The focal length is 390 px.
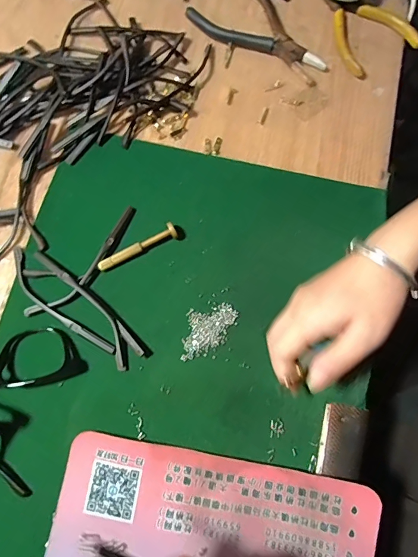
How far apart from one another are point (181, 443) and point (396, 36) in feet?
1.501

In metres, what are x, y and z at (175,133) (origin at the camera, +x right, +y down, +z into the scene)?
(-0.032, -0.142, 0.379)

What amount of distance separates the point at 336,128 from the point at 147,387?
304 mm

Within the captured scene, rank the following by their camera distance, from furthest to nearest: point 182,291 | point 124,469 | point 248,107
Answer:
point 248,107
point 182,291
point 124,469

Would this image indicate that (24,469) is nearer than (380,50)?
Yes

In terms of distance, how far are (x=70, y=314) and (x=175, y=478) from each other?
0.531 feet

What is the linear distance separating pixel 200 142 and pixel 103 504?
32.5cm

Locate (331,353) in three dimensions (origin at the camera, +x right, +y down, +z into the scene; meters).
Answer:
(0.083, 0.051, 0.263)

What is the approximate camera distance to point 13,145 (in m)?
0.375

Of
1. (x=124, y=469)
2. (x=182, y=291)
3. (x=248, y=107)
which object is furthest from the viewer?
(x=248, y=107)

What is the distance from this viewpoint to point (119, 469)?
0.300 metres

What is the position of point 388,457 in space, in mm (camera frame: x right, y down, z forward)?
(178, 177, 384)

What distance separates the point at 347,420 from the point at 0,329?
300 millimetres

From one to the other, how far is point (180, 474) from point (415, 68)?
131.7 centimetres

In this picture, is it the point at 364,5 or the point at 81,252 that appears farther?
the point at 364,5

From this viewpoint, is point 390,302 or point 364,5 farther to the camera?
point 364,5

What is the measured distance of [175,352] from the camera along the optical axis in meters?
0.328

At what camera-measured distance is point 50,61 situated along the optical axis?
0.384m

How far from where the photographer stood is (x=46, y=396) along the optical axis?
1.047 ft

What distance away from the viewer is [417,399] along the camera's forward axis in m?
0.395

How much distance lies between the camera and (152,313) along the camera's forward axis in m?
0.339

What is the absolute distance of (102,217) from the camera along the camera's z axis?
0.363m

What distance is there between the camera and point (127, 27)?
406mm
